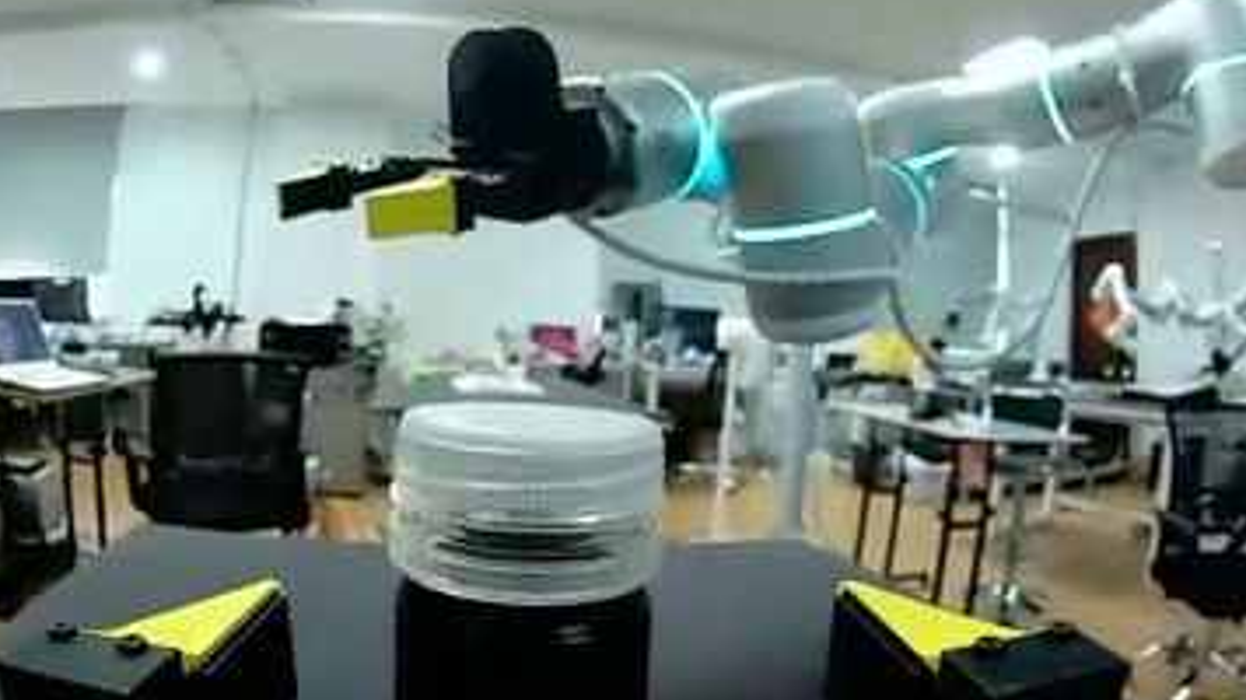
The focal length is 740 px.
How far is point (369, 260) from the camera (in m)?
4.363
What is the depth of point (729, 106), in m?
0.449
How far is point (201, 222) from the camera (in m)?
4.286
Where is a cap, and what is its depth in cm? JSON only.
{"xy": [516, 498], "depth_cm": 8.7}
